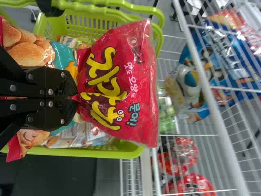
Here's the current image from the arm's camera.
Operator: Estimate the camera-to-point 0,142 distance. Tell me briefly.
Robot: The camera sees point 0,142 at a depth of 9.0 cm.
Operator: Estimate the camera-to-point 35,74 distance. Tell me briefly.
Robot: The camera sees point 35,74 at a depth of 11.0 cm.
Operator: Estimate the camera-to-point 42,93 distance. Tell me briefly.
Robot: The camera sees point 42,93 at a depth of 11.8 cm.
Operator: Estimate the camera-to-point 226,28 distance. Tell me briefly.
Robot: The camera sees point 226,28 at a depth of 43.6 cm.
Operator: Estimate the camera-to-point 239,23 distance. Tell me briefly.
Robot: The camera sees point 239,23 at a depth of 44.1 cm.
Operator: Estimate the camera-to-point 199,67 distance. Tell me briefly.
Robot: The camera sees point 199,67 at a depth of 28.4 cm.
